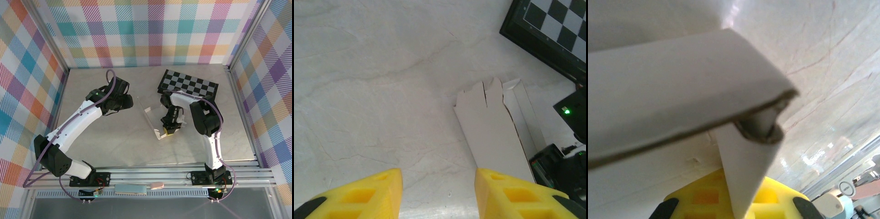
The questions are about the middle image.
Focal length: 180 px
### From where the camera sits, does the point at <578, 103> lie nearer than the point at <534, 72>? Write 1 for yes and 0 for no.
1

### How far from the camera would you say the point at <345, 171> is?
~26.3 centimetres.

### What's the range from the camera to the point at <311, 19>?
~26.7 centimetres.

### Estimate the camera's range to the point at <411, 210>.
~28.3 centimetres.

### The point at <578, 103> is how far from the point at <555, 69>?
~20.7 centimetres.

